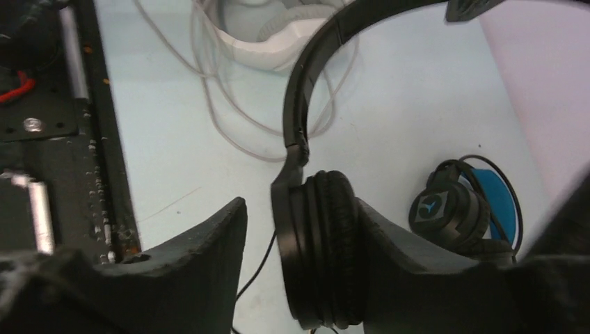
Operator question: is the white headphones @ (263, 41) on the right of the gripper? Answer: nope
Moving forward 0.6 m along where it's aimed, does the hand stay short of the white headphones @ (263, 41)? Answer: nope
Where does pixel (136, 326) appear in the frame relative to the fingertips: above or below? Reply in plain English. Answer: Pixel (136, 326) appears below the fingertips in the frame.
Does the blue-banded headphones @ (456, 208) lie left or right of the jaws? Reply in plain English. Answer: Easy: right.
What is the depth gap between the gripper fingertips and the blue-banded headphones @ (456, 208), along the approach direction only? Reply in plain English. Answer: About 0.116 m, forward only.
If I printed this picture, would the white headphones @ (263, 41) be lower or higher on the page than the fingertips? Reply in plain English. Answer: In the picture, the white headphones @ (263, 41) appears higher than the fingertips.
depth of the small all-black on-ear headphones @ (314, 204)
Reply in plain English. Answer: I'd estimate 0.118 m.
